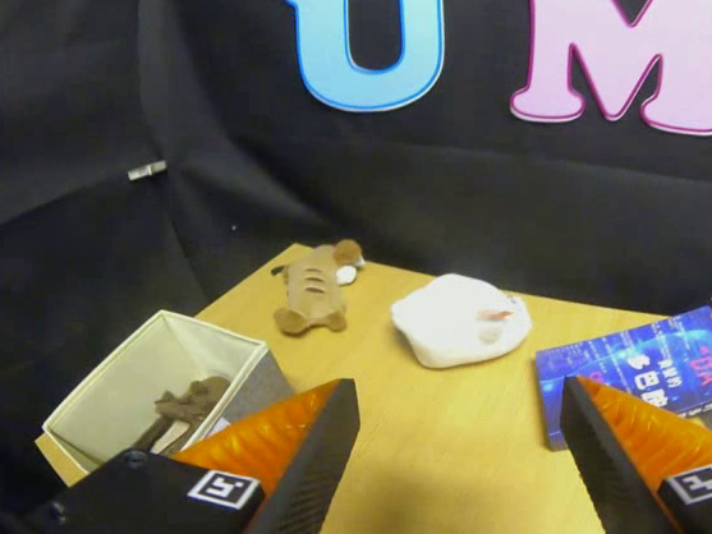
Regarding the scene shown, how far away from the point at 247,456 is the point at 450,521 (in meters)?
0.387

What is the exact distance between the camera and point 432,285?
0.579m

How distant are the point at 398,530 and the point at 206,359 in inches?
13.57

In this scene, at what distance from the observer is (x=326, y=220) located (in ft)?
3.241

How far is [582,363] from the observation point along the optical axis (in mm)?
468

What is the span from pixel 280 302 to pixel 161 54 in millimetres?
840

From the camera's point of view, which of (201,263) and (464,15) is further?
(201,263)

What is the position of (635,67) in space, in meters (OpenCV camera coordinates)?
(0.390, -0.332, 0.439)

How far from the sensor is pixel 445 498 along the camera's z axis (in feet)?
1.307

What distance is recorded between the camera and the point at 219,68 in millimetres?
885

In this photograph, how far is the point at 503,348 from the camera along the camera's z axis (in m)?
0.543

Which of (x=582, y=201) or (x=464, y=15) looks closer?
(x=464, y=15)

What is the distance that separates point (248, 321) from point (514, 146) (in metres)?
0.593

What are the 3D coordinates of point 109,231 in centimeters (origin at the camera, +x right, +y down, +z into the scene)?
(-66.5, -8.0, 97.1)

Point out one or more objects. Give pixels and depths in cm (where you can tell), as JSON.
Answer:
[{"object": "open-topped beige fabric box", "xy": [115, 386]}, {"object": "brown plush toy", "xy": [313, 286], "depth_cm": 72.3}, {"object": "light wooden table", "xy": [454, 501], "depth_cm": 39.3}]

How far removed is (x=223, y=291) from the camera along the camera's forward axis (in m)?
1.246

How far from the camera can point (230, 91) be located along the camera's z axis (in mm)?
906

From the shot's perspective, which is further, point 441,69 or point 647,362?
point 441,69
